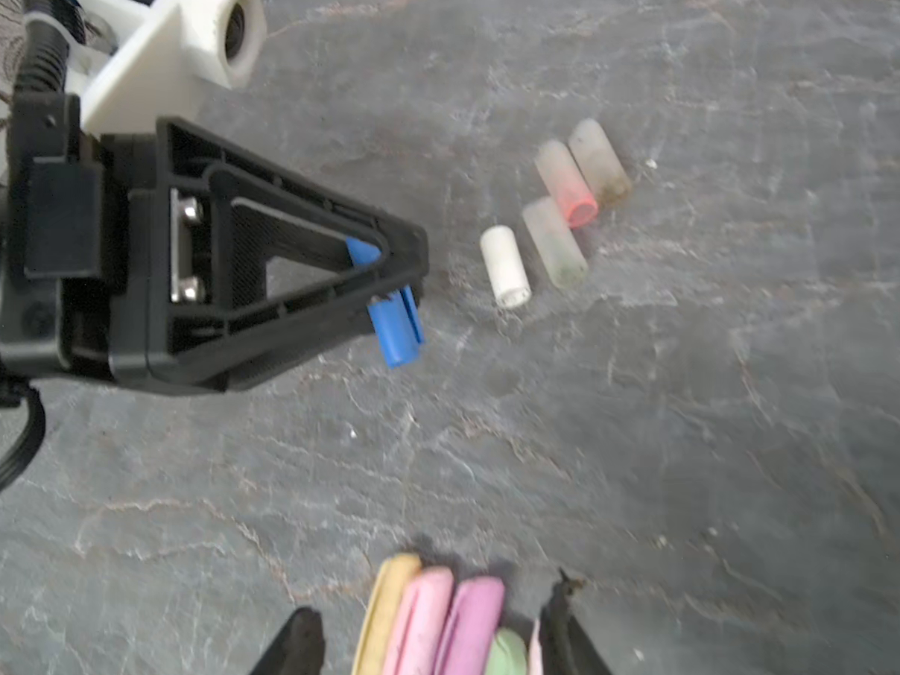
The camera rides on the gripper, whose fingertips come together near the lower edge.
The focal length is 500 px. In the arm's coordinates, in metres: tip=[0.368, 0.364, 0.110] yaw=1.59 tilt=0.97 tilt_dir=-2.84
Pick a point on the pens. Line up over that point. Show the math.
Pens: pixel (456, 653)
Where the gripper would land: (519, 631)
Gap right in the image ~ -0.021 m
Gap up in the image ~ -0.007 m
Image right, in the arm's axes = (cos(yaw), sin(yaw)) = (cos(1.59), sin(1.59)) = (-0.019, 1.000)
Image up, in the arm's axes = (-sin(yaw), cos(yaw)) = (-1.000, -0.019)
Move = gap right * image right + gap up * image up = -0.021 * (-0.019, 1.000) + (-0.007) * (-1.000, -0.019) = (0.007, -0.021) m
New position = tip + move = (0.368, 0.364) + (0.007, -0.021) = (0.375, 0.343) m
Distance to move = sqrt(0.007**2 + (-0.021)**2) = 0.022 m
Lined up to begin with (within 0.02 m)? 0.022 >= 0.02, so no
